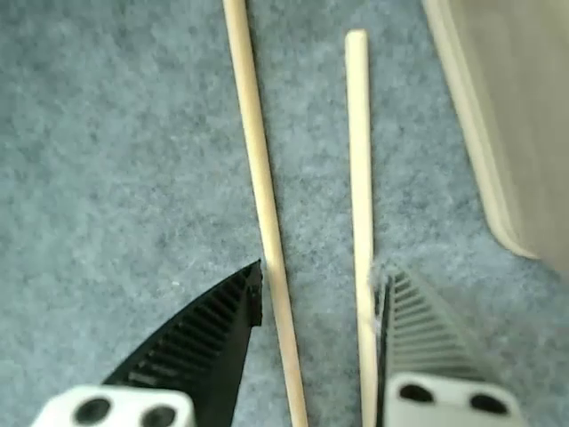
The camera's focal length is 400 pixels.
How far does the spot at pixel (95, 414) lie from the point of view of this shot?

0.074 metres.

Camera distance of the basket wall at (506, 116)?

0.107 metres.

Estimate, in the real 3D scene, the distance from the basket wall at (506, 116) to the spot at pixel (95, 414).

0.117 metres.

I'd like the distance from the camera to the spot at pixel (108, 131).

0.117 metres.

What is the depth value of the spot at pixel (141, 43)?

0.108 metres.

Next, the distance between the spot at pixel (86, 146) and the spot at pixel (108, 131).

0.009 metres.

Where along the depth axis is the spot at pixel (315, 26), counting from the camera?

0.104 metres.

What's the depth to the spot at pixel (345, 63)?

0.106 metres.

